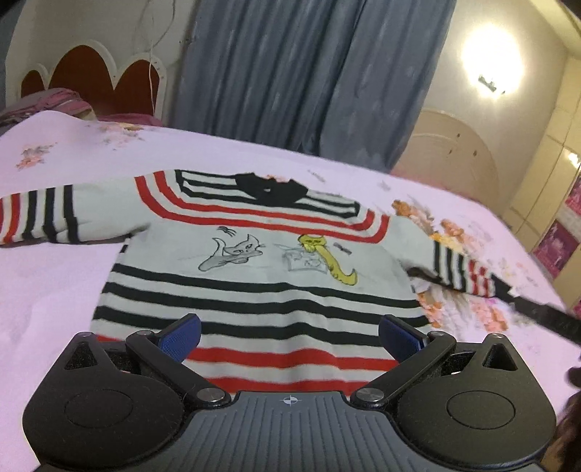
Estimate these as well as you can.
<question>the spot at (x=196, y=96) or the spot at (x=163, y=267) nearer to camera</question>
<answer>the spot at (x=163, y=267)</answer>
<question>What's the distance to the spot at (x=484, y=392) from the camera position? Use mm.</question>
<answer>50 mm</answer>
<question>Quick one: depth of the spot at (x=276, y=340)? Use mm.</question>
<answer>256 mm</answer>
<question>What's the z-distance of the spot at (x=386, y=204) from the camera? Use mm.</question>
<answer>651 mm</answer>
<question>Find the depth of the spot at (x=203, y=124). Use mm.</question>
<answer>1473 mm</answer>
